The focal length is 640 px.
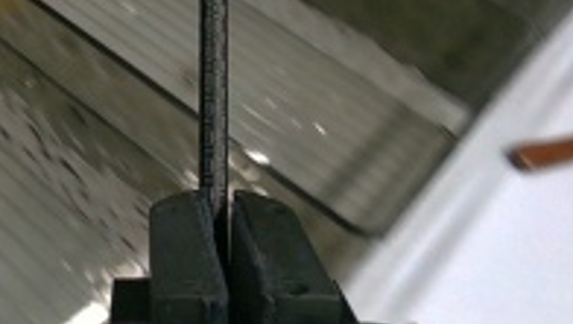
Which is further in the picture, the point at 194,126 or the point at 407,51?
the point at 407,51

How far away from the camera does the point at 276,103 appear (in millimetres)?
348

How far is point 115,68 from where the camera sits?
23.9 cm

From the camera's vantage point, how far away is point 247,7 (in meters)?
0.389

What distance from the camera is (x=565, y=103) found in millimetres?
409

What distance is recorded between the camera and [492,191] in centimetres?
35.1

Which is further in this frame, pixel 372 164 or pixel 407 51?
pixel 407 51

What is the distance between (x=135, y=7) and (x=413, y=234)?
0.200 metres

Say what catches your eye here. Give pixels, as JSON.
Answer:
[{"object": "thin black chopstick", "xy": [214, 42]}]

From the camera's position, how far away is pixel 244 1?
392 mm

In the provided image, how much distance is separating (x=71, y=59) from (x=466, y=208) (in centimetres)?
20.6

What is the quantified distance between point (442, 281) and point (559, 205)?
0.293 feet

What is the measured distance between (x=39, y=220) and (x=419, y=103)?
0.216 m

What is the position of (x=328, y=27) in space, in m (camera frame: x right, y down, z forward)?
(0.022, -0.076, 0.380)

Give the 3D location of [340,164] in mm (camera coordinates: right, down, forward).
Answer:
(26, 2, 333)

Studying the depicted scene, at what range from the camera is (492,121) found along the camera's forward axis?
1.266 ft

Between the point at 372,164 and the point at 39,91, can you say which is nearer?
the point at 39,91

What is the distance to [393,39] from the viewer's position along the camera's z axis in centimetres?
36.2
